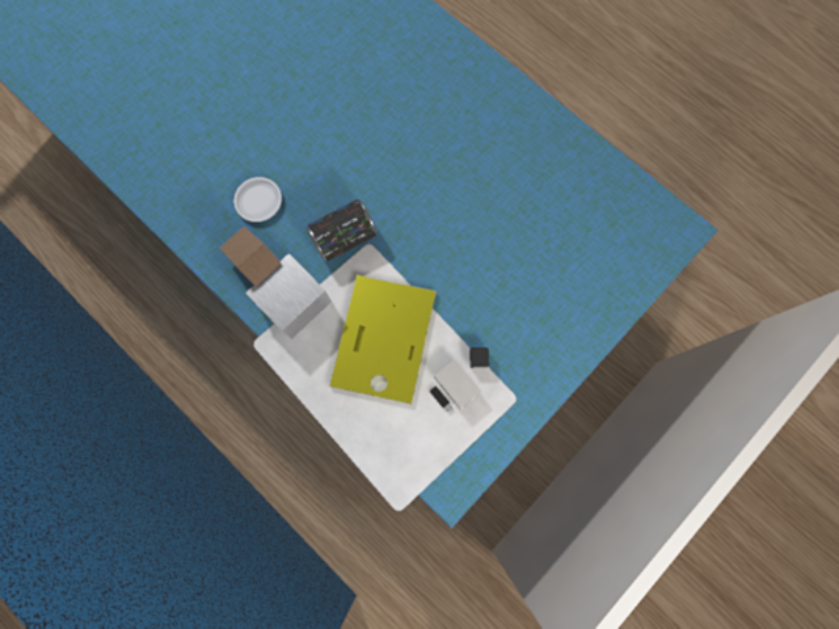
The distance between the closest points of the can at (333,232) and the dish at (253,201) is 0.077 m.
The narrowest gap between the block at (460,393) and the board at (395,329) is 0.028 m.
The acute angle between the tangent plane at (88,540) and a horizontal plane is 90 deg.
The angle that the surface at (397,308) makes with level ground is 1 deg.
